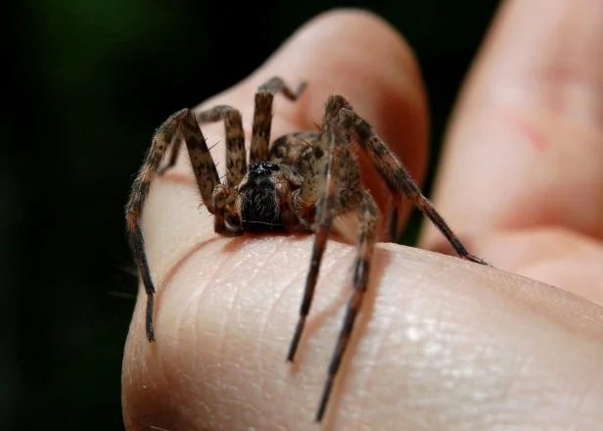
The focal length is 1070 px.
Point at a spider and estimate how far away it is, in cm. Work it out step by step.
Pixel: (285, 191)
Endpoints: (150, 153), (485, 262)
Size in pixels = sqrt((485 - 150)^2 + (262 - 153)^2) = 352 px
Real size: about 4.2 cm
Distance = focal length * real size / size in pixels = 1070 * 4.2 / 352 = 12.8 cm
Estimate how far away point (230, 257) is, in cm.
11.2
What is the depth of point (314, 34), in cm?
17.8
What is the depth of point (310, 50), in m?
0.17
